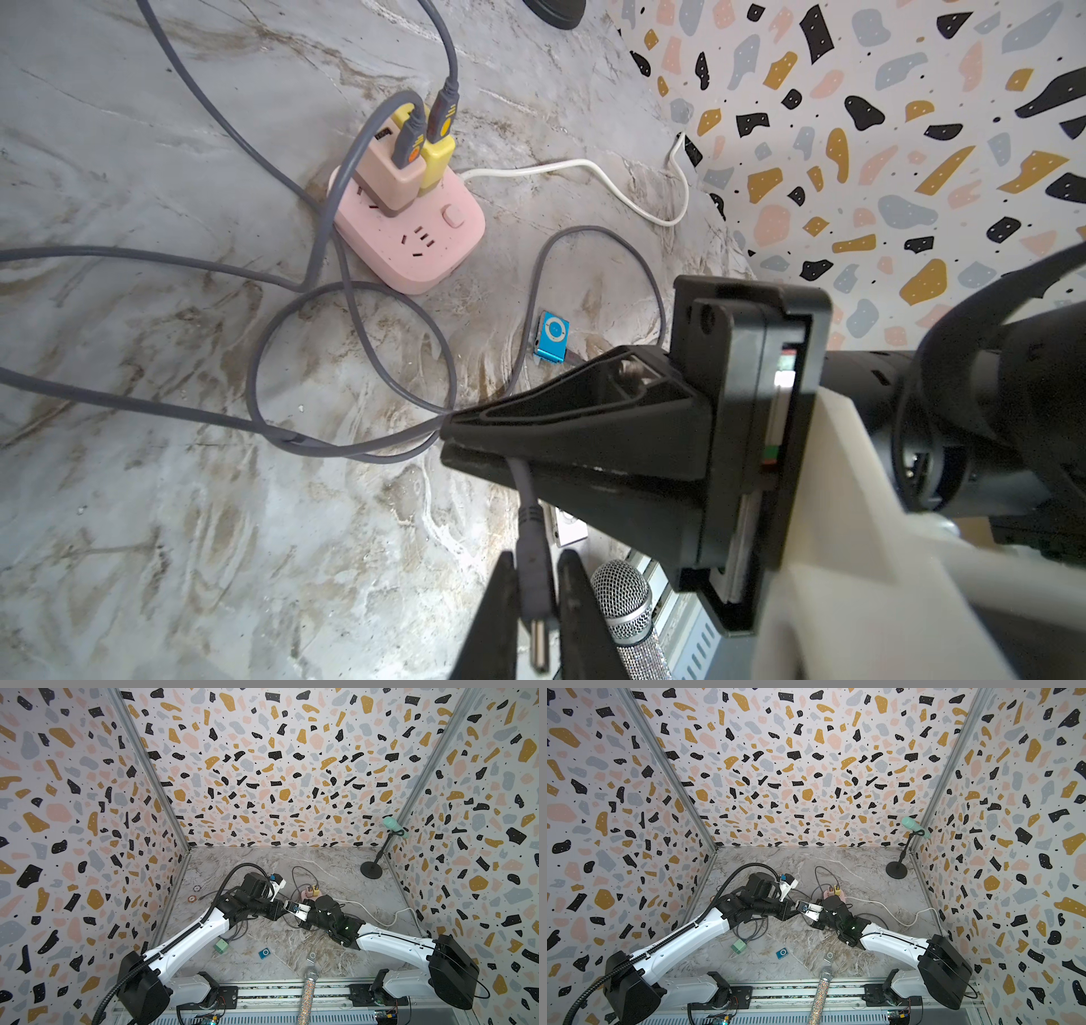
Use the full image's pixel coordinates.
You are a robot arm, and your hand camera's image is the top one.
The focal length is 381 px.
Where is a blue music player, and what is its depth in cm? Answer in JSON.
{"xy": [551, 336], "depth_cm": 34.9}
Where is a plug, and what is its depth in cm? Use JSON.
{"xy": [536, 588], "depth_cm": 8.3}
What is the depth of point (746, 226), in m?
0.62
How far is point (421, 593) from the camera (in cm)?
25.9
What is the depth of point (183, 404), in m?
0.22
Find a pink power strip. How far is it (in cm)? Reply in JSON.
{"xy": [424, 246], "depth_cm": 28.7}
